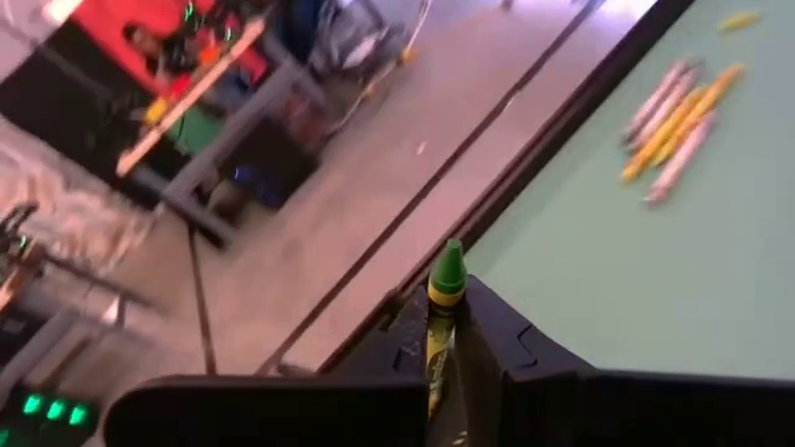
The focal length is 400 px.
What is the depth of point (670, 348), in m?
0.215
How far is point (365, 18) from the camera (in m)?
2.563
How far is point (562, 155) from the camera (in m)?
0.344
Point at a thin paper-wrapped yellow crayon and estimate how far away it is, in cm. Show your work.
Location: (644, 154)
Endpoints: (624, 179), (702, 87)
Size in pixels = sqrt((702 - 624)**2 + (179 - 87)**2) = 121 px
Real size ~ 9.1 cm
Depth = focal length * real size / size in pixels = 400 * 9.1 / 121 = 30.1 cm
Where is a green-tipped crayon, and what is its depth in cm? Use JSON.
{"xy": [449, 273], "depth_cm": 9.3}
